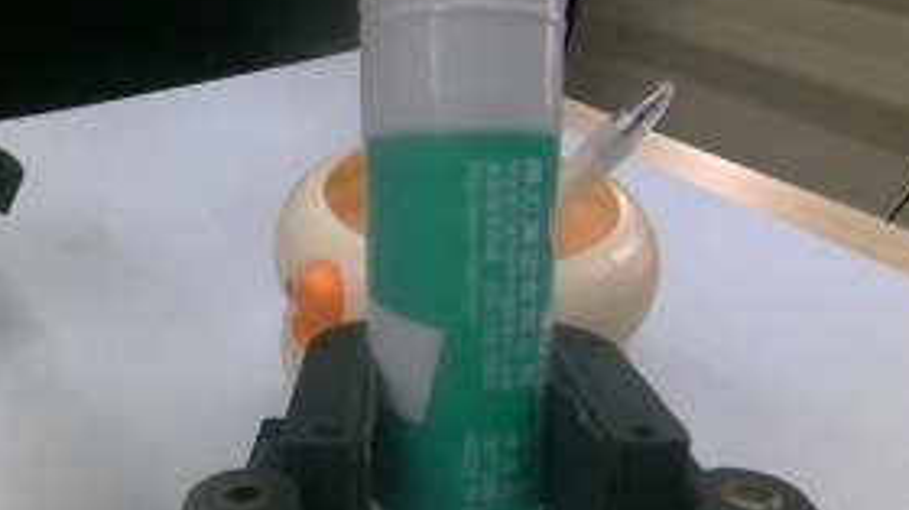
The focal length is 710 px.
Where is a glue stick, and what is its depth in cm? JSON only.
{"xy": [459, 4], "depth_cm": 8.0}
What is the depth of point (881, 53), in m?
1.213
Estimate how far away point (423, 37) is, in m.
0.082
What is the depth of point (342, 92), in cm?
51.5
